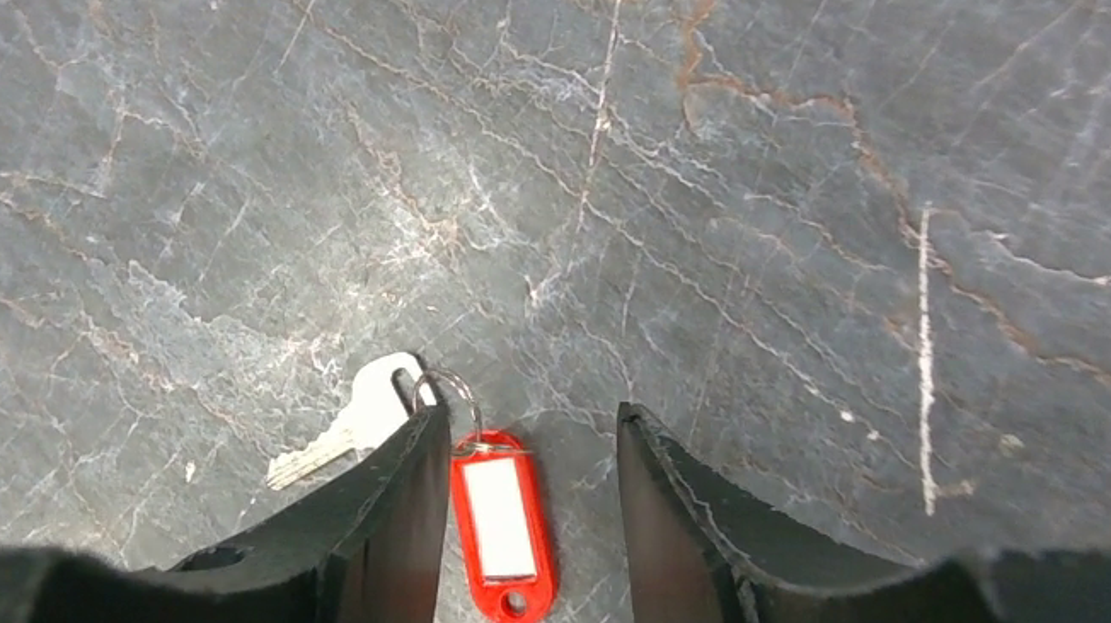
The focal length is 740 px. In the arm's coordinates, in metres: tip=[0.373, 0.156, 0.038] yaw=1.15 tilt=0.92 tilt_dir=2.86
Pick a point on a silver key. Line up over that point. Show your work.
Silver key: pixel (370, 419)
Going straight down, the gripper lands at: (557, 407)
Gap right in the picture ≈ -0.049 m
Gap up in the picture ≈ -0.004 m
Picture right, in the arm's axes = (cos(yaw), sin(yaw)) = (cos(1.15), sin(1.15)) = (0.408, 0.913)
Picture up, in the arm's axes = (-sin(yaw), cos(yaw)) = (-0.913, 0.408)
Move = gap right × picture right + gap up × picture up = -0.049 × (0.408, 0.913) + (-0.004) × (-0.913, 0.408) = (-0.016, -0.046) m
Target = tip + move = (0.373, 0.156) + (-0.016, -0.046) = (0.357, 0.110) m
Distance to move = √((-0.016)² + (-0.046)²) = 0.049 m
Lined up before the move (within 0.02 m)? 0.049 ≥ 0.02, so no
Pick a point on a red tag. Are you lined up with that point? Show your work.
Red tag: pixel (491, 479)
Going straight down, the gripper lands at: (557, 407)
Gap right in the picture ≈ -0.016 m
Gap up in the picture ≈ -0.018 m
Picture right, in the arm's axes = (cos(yaw), sin(yaw)) = (cos(1.15), sin(1.15)) = (0.408, 0.913)
Picture up, in the arm's axes = (-sin(yaw), cos(yaw)) = (-0.913, 0.408)
Move = gap right × picture right + gap up × picture up = -0.016 × (0.408, 0.913) + (-0.018) × (-0.913, 0.408) = (0.010, -0.022) m
Target = tip + move = (0.373, 0.156) + (0.010, -0.022) = (0.383, 0.134) m
Distance to move = √(0.010² + (-0.022)²) = 0.024 m
Lined up (within 0.02 m)? 0.024 ≥ 0.02, so no
